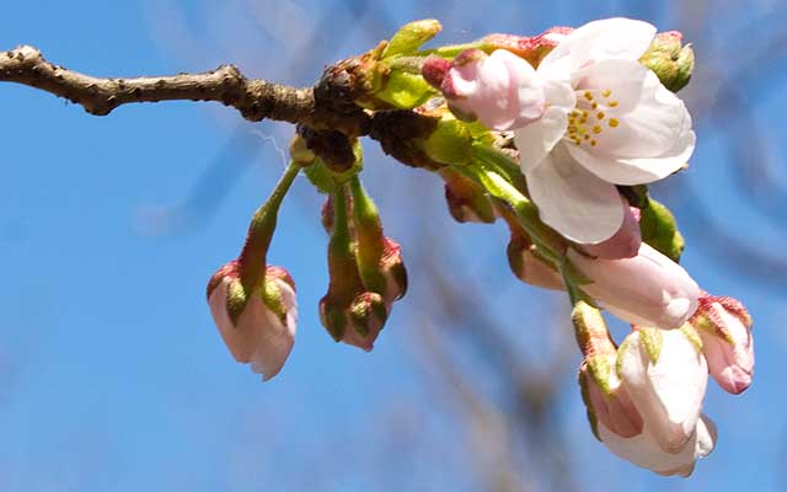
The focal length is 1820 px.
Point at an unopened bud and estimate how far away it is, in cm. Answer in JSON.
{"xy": [255, 317], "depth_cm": 20.9}
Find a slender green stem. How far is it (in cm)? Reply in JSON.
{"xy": [263, 231], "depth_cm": 21.1}
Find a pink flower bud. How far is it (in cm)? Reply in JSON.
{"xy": [641, 287], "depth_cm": 18.0}
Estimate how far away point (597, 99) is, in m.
0.183
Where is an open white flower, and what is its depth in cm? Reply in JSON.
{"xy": [599, 129], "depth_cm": 18.2}
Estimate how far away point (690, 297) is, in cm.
18.1
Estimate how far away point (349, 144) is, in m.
0.189
